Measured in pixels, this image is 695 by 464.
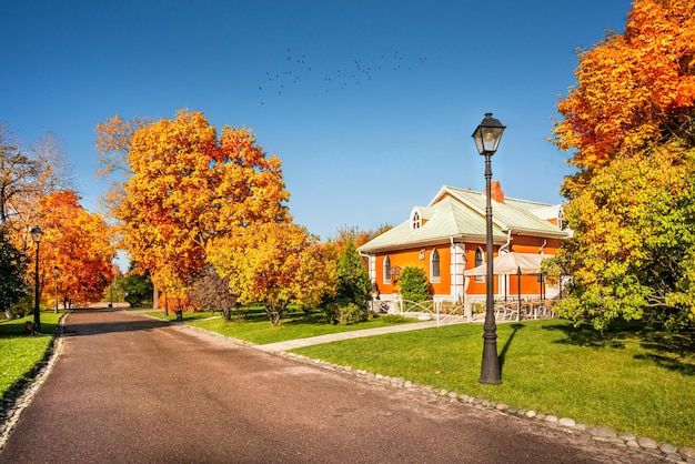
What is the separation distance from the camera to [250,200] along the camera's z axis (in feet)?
82.7

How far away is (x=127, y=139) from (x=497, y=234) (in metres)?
26.3

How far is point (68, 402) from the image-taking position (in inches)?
342

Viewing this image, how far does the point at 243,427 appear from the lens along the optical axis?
6.90 metres

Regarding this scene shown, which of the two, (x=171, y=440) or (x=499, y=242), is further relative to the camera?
(x=499, y=242)

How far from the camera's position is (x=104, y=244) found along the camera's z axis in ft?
102

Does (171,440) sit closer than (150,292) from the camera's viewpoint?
Yes

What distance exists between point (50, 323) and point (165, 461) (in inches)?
1164

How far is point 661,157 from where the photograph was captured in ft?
35.1

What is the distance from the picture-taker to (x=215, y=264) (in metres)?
22.3

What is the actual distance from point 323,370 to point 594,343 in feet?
24.6

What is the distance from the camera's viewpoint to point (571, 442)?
6258 mm

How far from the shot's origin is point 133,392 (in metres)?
9.40

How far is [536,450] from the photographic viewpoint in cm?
595

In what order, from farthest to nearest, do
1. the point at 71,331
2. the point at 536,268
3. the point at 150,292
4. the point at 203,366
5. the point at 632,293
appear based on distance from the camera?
the point at 150,292 → the point at 71,331 → the point at 536,268 → the point at 203,366 → the point at 632,293

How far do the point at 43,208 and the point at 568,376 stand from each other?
42285 millimetres

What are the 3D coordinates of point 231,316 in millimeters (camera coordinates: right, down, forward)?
(-6681, 4891, 26328)

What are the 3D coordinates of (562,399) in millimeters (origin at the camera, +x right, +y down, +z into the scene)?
(3698, 2877, 7871)

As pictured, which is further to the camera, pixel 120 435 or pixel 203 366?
pixel 203 366

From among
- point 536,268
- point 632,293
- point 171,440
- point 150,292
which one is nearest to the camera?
point 171,440

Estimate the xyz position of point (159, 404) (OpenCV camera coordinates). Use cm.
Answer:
(-344, 315, 835)

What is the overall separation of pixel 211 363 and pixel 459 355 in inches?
269

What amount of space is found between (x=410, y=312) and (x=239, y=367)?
14018 mm
